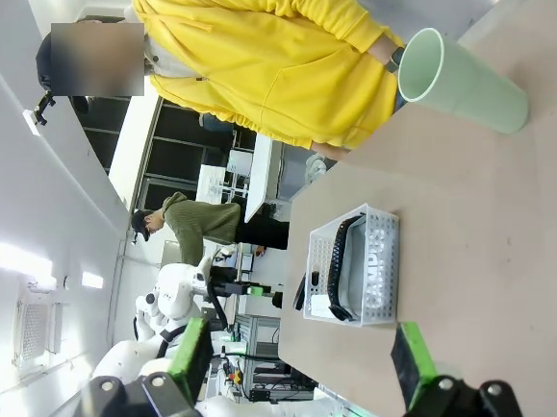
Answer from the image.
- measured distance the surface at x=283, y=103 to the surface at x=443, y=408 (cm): 73
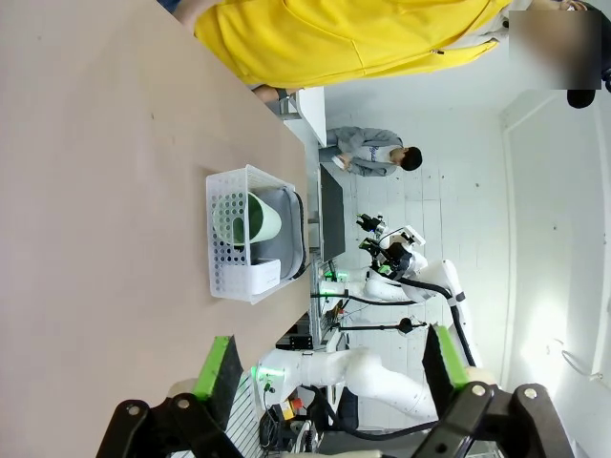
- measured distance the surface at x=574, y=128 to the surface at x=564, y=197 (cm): 61
